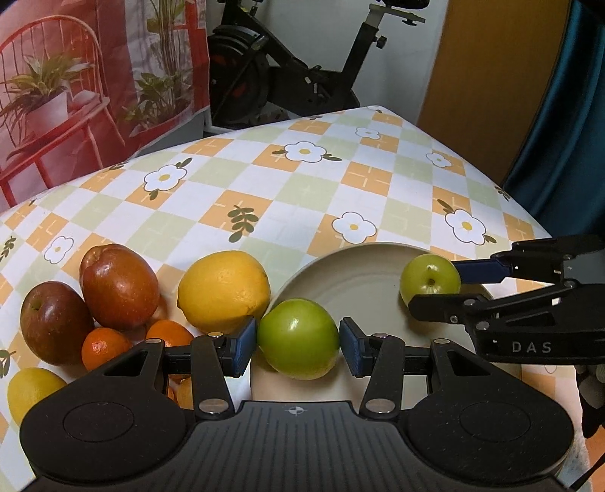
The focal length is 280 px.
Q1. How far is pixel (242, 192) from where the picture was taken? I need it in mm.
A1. 297 mm

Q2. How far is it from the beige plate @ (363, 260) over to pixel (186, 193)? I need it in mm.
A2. 203 mm

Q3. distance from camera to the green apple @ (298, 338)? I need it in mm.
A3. 135 mm

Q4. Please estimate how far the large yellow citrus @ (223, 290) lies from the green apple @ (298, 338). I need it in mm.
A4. 57 mm

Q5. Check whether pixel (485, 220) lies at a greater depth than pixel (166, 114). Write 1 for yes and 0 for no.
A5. 0

